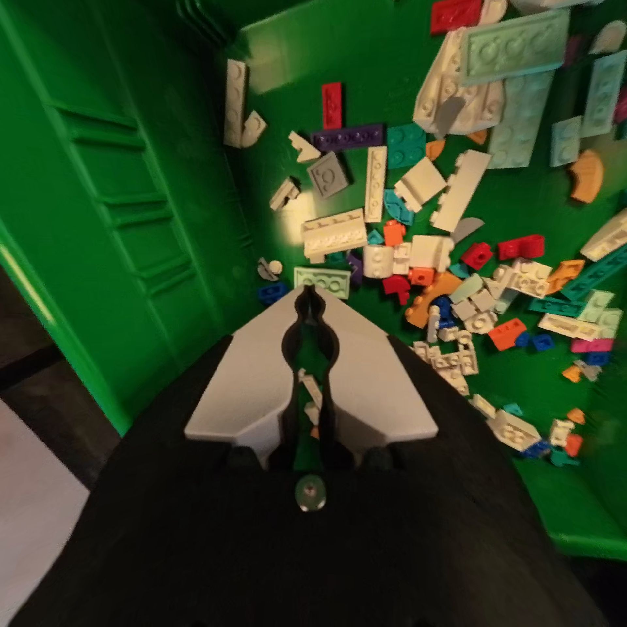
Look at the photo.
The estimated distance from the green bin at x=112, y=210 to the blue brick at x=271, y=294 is 9 centimeters.
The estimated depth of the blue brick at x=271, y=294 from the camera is 16 centimeters.
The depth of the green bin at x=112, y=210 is 8 centimeters.
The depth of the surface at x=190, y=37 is 11 centimeters.
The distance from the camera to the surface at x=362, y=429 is 7 centimeters.
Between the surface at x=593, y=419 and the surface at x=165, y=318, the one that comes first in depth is the surface at x=165, y=318.
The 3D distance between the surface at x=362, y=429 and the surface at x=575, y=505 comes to 19 centimeters.
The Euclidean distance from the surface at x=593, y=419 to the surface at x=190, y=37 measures 28 centimeters.
